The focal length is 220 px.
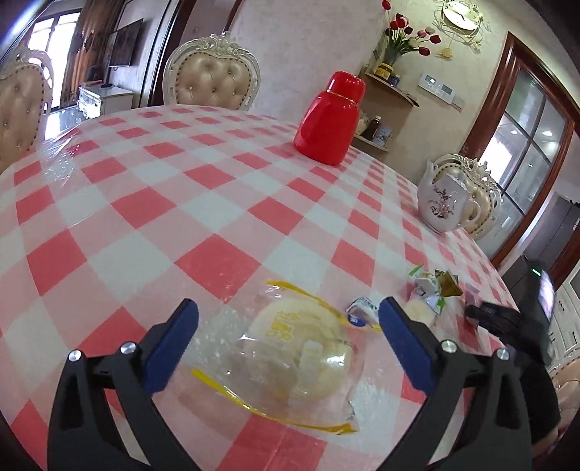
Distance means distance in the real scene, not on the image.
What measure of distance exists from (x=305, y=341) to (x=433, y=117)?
4.951 ft

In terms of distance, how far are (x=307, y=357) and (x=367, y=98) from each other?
1377mm

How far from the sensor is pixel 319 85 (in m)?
0.99

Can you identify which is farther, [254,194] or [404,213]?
[404,213]

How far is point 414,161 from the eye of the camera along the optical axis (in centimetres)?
121.8

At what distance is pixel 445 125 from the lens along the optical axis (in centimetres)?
101.0

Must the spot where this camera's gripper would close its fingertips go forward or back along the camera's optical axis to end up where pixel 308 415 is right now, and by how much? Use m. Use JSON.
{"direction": "back", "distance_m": 0.019}

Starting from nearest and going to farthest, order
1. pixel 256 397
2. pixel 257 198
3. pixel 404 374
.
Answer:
pixel 256 397 → pixel 404 374 → pixel 257 198

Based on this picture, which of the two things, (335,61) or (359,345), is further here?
(335,61)

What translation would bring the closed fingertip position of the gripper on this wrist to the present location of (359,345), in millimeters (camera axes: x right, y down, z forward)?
(61, 57, 41)

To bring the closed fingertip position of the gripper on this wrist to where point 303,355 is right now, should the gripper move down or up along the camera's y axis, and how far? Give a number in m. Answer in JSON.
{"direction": "down", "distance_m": 0.034}

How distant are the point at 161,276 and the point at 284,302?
0.10m

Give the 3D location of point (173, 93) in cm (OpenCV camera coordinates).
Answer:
(-54.0, -67.8, 77.3)

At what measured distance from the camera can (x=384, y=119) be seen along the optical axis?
1134 millimetres

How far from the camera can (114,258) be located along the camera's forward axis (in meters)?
0.14

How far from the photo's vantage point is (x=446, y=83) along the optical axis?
2.852 feet

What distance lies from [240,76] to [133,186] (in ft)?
3.56

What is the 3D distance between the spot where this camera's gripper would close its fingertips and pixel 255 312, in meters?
0.05

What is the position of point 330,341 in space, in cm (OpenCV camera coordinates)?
(2.7, 6.6, 13.1)

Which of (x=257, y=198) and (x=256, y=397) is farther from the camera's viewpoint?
(x=257, y=198)

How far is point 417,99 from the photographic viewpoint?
102.6 centimetres

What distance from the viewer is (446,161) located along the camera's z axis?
1.07m

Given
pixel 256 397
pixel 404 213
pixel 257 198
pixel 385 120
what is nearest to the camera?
pixel 256 397

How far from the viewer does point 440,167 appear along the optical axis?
1.10 meters

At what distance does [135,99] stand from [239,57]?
6.577 feet

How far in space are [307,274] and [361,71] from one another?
118.8 centimetres

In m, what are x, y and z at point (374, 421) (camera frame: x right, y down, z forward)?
(0.064, 0.138, 0.117)
